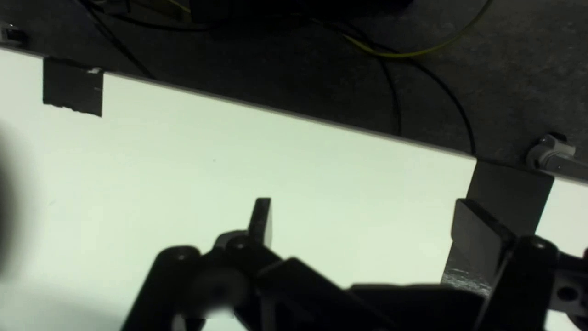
> Can you tell how far point (36, 140) is from the camera?
~277 mm.
> Can you tell how far point (547, 50) is from the camera?
~826 mm.
> Can you tell how far point (137, 303) is from the camera?
~88 mm.
> Can you tell how far point (118, 62) is from the camera?
~1050 mm.
> Can you tell how far point (398, 44) is from the camera?
~879 mm.
> Can you tell how far point (52, 98) is from the camera?
~265 mm.
